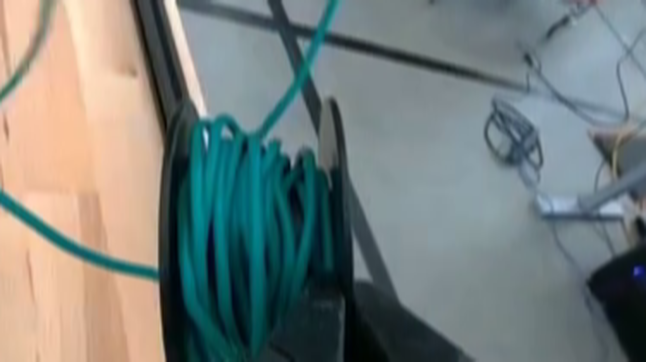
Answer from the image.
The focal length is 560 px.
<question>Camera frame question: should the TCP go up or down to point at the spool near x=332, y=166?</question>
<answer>In the picture, up.</answer>
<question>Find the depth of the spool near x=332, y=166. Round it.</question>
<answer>Estimated at 5 in.</answer>
